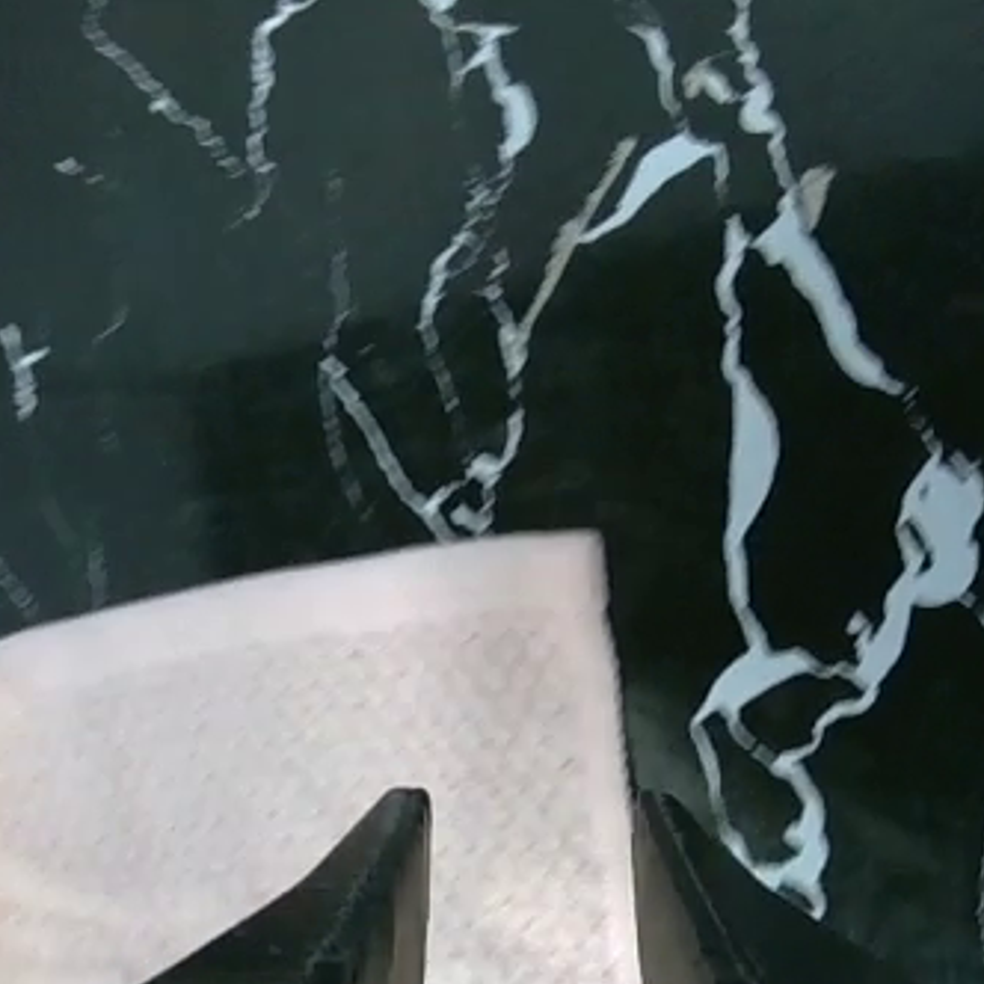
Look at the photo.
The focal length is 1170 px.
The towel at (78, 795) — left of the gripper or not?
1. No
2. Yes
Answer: 2.
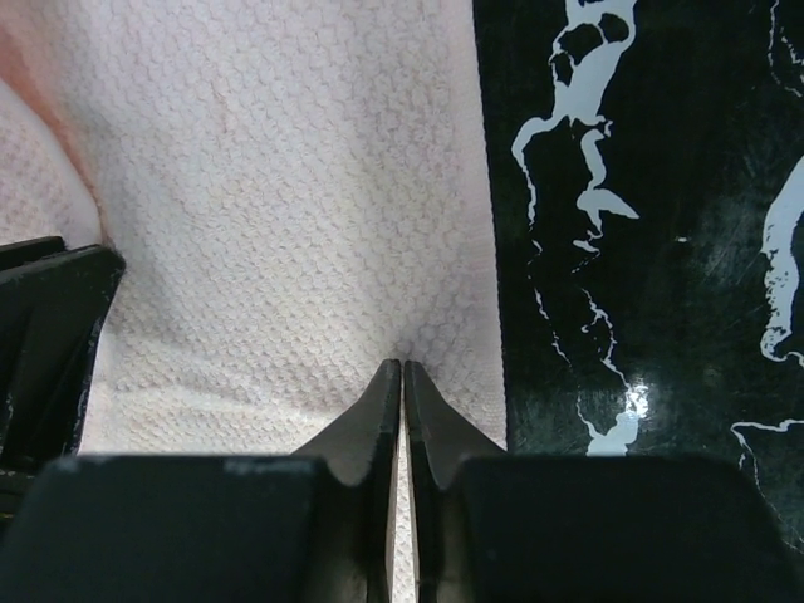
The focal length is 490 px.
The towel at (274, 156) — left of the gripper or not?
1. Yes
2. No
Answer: 1.
